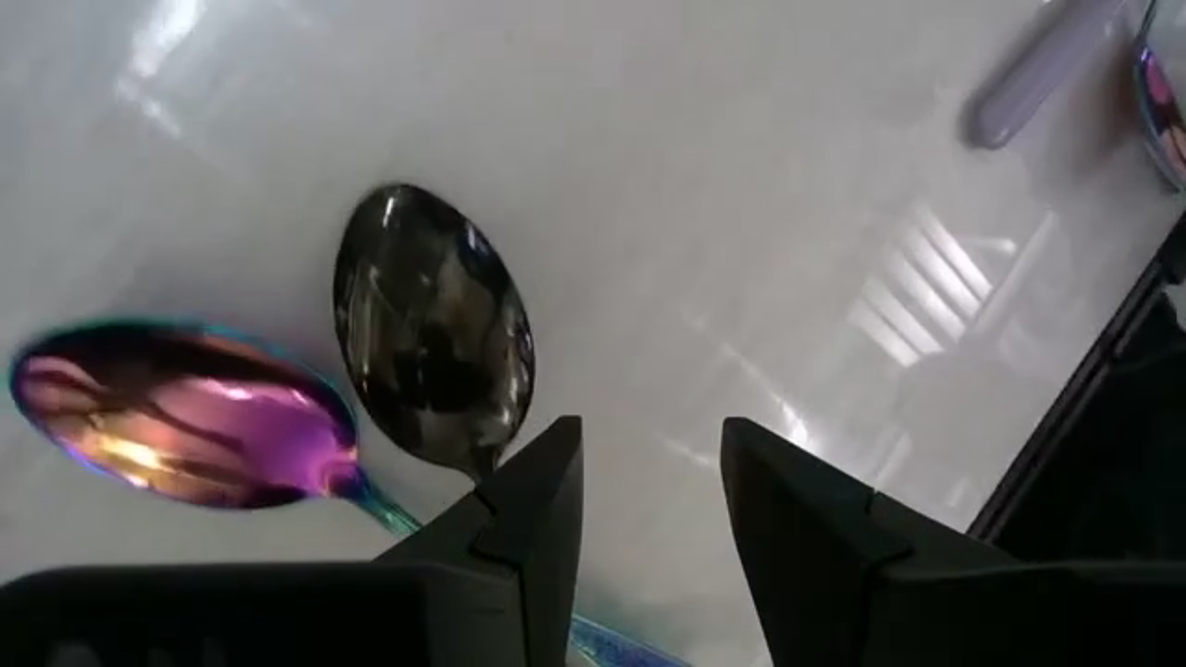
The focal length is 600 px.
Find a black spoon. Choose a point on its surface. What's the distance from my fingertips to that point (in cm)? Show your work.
Where the fingertips would meet: pixel (654, 444), depth ≈ 11.0 cm
Black spoon: pixel (436, 352), depth ≈ 16.4 cm
Forward = object depth - fingertip depth = 16.4 - 11.0 = 5.4 cm
Right of the fingertips ≈ -5.4 cm
Down from the fingertips ≈ -1.5 cm
Straight-line distance = sqrt(forward^2 + right^2 + down^2) = sqrt(5.4^2 + (-5.4)^2 + (-1.5)^2) = 7.8 cm
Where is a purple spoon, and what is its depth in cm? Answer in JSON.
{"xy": [186, 412], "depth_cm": 14.5}
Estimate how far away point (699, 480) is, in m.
0.245
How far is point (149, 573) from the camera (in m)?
0.036
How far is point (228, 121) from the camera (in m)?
0.145
